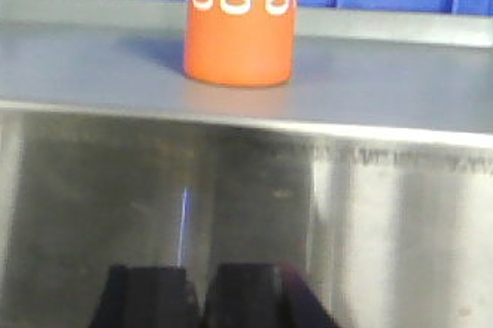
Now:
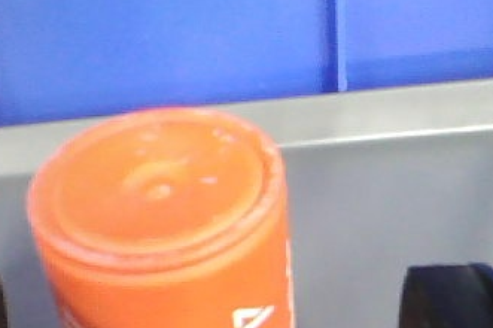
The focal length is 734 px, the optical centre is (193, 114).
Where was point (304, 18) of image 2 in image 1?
out of view
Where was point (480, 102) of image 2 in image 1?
[422, 26]
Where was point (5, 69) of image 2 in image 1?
out of view
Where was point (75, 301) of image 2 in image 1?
out of view
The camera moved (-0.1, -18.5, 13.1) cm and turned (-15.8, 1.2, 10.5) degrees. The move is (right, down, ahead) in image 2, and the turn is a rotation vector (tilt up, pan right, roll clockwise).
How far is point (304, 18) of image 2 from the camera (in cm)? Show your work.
Match in image 1: out of view, so can't triangulate
Depth by eye ≈ 26.9 cm
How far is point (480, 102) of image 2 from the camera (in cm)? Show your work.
Match in image 1: (422, 26)
Lens distortion: small
Corrected for the turn = (422, 26) rotated by (15.8, -1.2, -10.5) degrees = (383, -233)
Shift in y = -233 - 102 = -335 px
Pixels from centre = -233 - 114 = -347 px
Depth = (focal length * move down - pixels from centre * move ahead) / shift = (734 * (-18.5) - (-347) * 13.1) / (-335) = (-13579 - (-4545.7)) / (-335) = -9033.3 / (-335) = 27.0 cm
